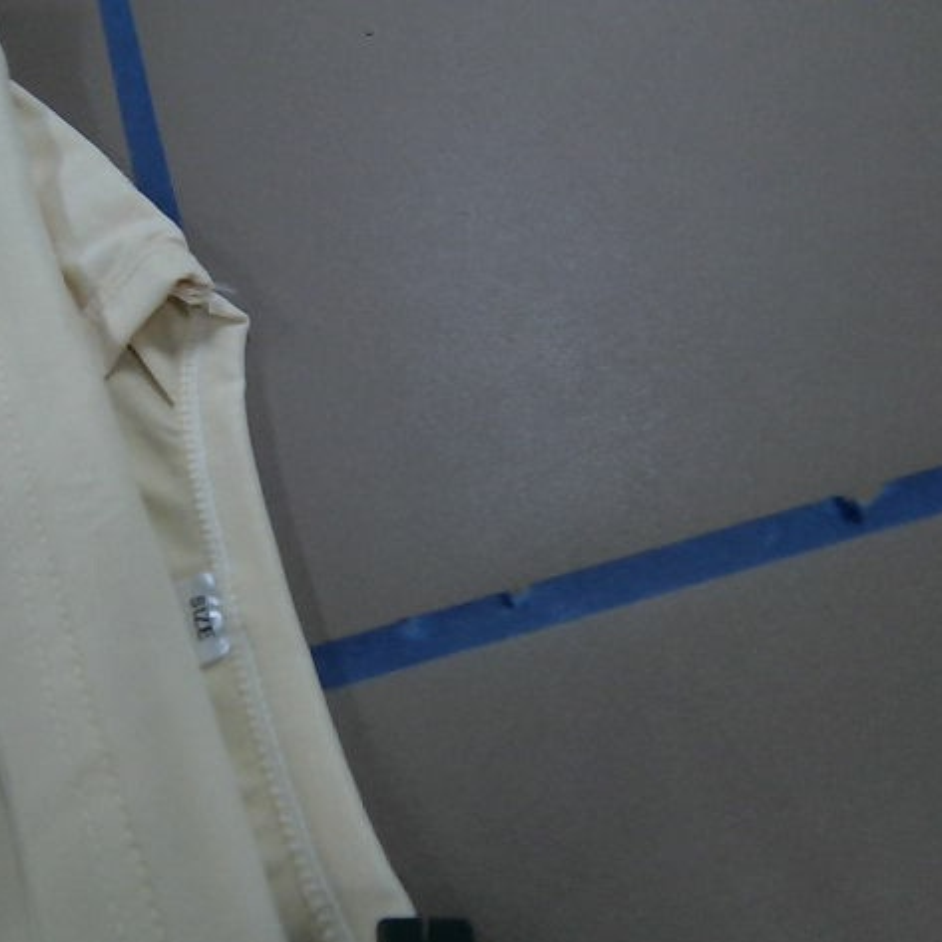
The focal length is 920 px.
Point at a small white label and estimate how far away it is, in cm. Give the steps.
Pixel: (198, 592)
Endpoints: (193, 577), (218, 659)
Apparent size = sqrt((218 - 193)**2 + (659 - 577)**2) = 86 px
Physical size ~ 2.0 cm
Distance from the camera = focal length * physical size / apparent size = 920 * 2.0 / 86 = 21.4 cm
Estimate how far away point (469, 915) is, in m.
0.17
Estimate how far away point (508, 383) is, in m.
0.22
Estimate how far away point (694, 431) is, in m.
0.21
